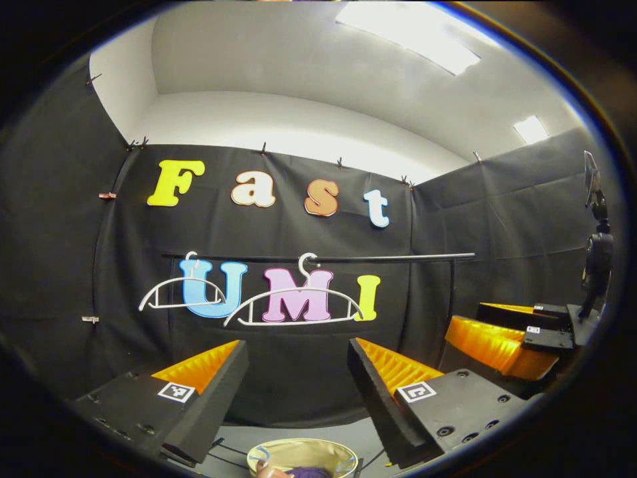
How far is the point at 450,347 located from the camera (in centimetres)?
75.7

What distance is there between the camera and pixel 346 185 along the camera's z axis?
4.142 feet

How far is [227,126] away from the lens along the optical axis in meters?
1.537

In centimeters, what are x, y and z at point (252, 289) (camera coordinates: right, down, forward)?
(-30.4, 26.6, 92.7)

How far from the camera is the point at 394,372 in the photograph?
99 mm

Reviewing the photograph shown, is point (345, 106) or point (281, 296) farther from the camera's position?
point (345, 106)

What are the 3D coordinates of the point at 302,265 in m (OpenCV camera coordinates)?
(-0.038, 0.070, 0.496)

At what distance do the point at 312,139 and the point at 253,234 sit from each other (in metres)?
1.287

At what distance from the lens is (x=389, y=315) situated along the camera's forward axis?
110.6cm

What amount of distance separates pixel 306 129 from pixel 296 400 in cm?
237.3

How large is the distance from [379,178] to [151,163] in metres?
1.485

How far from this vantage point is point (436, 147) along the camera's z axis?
228.9cm

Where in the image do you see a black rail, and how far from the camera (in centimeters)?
(337, 259), 49.7 centimeters

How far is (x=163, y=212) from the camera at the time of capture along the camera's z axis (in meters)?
0.867

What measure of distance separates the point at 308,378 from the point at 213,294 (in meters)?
0.696

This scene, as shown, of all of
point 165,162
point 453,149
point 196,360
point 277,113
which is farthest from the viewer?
point 453,149

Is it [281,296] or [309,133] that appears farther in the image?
[309,133]

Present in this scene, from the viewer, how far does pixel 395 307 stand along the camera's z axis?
1.129 m
